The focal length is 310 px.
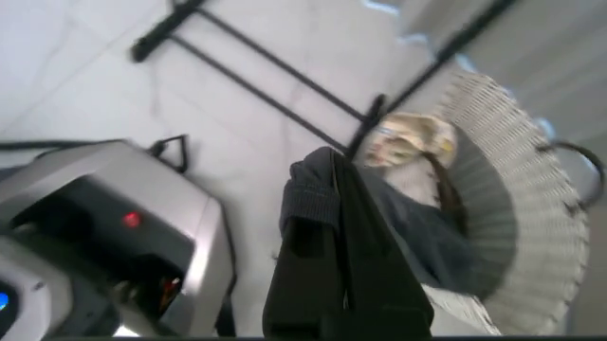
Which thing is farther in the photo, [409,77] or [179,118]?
[409,77]

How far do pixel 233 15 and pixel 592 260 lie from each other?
1551 millimetres

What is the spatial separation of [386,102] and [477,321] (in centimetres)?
80.2

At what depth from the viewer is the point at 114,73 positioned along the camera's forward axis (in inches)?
35.76

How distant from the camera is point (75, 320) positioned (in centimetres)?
35.1

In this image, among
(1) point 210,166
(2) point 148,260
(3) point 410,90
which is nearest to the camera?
(2) point 148,260

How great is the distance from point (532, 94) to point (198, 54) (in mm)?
1240

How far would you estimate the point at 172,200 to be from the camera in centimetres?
60.9

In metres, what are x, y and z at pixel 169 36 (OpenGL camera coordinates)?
(-0.425, 0.434, -0.981)

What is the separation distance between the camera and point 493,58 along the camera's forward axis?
113.4 cm

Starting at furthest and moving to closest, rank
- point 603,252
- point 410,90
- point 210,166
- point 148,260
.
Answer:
1. point 603,252
2. point 210,166
3. point 410,90
4. point 148,260

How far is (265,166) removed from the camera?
0.949 meters

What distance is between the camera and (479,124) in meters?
0.732

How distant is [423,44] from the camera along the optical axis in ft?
4.040

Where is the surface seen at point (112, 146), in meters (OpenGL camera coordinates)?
(-0.383, 0.049, -0.616)

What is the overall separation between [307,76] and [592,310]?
4.109 ft

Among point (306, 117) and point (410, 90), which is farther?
point (306, 117)

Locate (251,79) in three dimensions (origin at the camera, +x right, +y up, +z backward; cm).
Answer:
(-16.4, 30.5, -101.9)

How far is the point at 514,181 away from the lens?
0.708 m

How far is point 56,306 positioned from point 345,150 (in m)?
0.828

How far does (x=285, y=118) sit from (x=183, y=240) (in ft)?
1.777

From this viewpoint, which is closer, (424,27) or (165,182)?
(165,182)

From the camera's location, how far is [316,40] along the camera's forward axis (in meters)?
1.127
